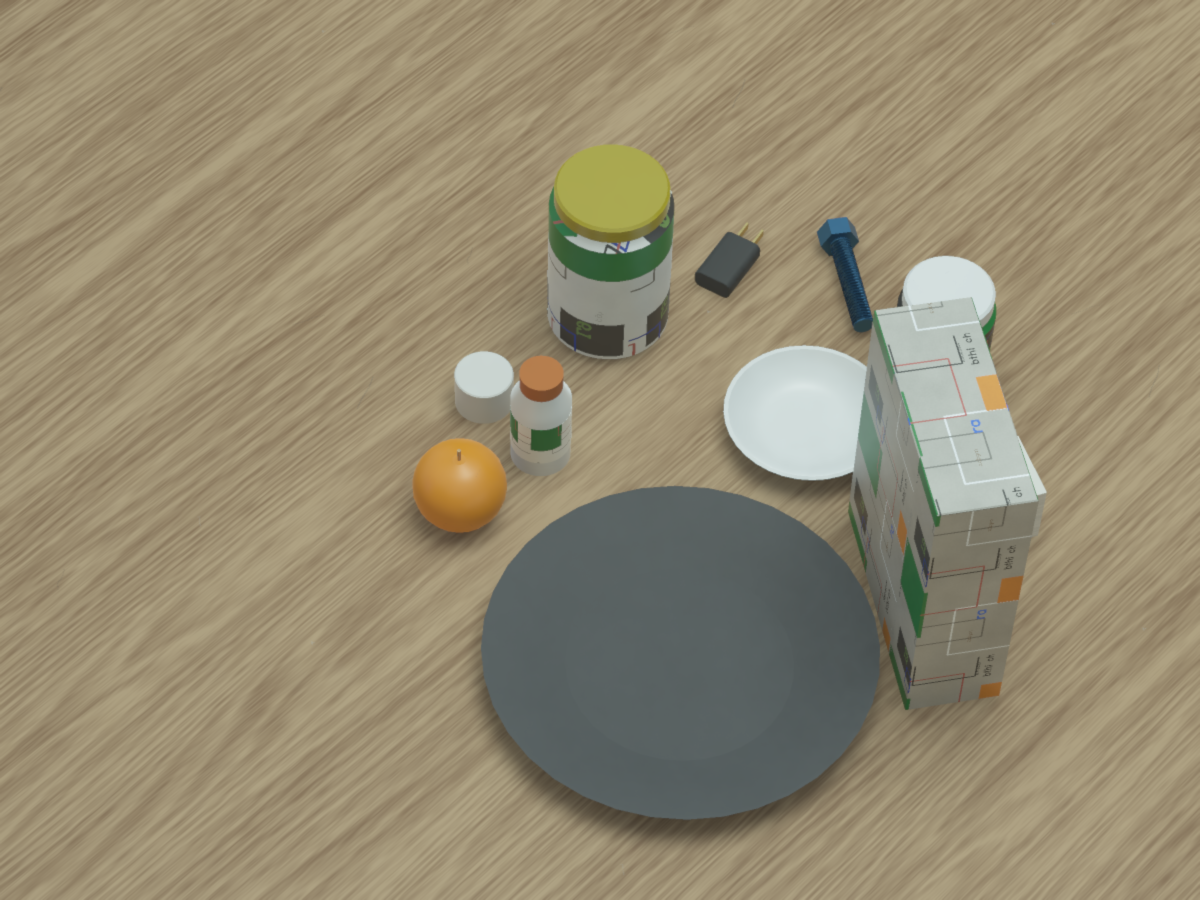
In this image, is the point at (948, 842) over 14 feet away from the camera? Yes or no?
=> No
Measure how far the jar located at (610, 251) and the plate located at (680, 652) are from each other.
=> approx 1 foot
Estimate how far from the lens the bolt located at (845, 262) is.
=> Maybe 8 feet.
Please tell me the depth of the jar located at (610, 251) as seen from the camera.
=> 8 feet, roughly.
